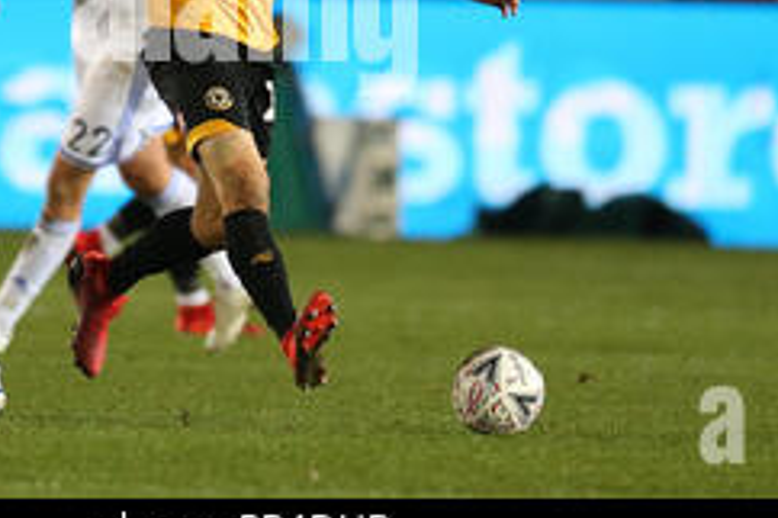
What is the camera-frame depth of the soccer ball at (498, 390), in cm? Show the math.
Edge pixels: (450, 391), (546, 391)
Real size parallel to the image plane ≈ 28.5 cm
Size in pixels = 546 - 450 = 96 px
Focal length ≈ 2820 px
Depth = focal length * real size / size in pixels = 2820 * 28.5 / 96 = 837.2 cm
